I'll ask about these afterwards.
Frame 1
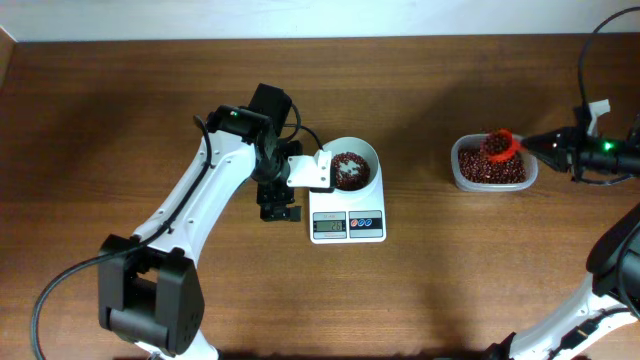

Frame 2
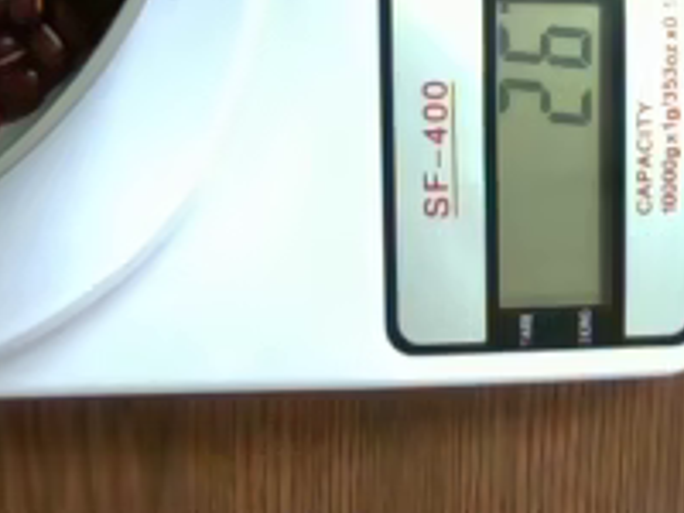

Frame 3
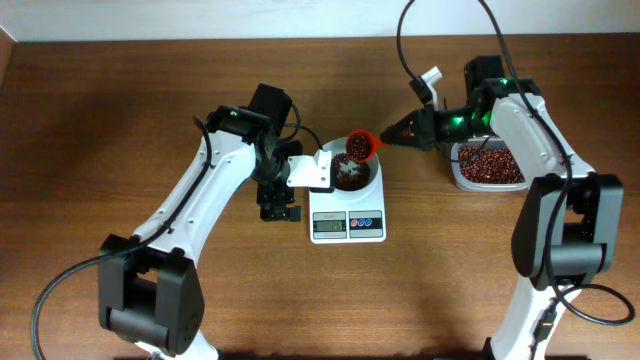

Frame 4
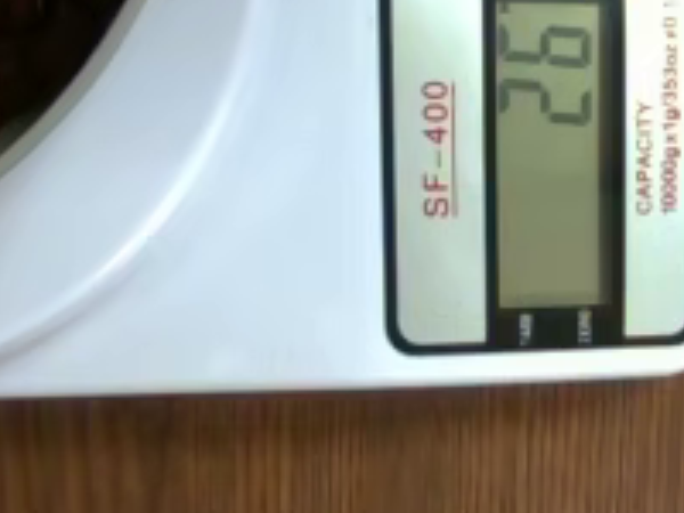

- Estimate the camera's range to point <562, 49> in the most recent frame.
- The distance between the lens and point <562, 49> in the most recent frame is 0.190 m.
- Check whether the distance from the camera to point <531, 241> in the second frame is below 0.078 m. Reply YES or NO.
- NO
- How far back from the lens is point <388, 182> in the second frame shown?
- Point <388, 182> in the second frame shown is at a depth of 0.187 m.
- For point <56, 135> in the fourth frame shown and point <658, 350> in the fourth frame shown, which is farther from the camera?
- Of point <56, 135> in the fourth frame shown and point <658, 350> in the fourth frame shown, the one with the larger depth is point <658, 350> in the fourth frame shown.
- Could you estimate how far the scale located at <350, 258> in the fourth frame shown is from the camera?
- Measured from the camera, the scale located at <350, 258> in the fourth frame shown is 0.187 m away.
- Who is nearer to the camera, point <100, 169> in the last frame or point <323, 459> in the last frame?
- Of point <100, 169> in the last frame and point <323, 459> in the last frame, the lower depth value goes to point <100, 169> in the last frame.
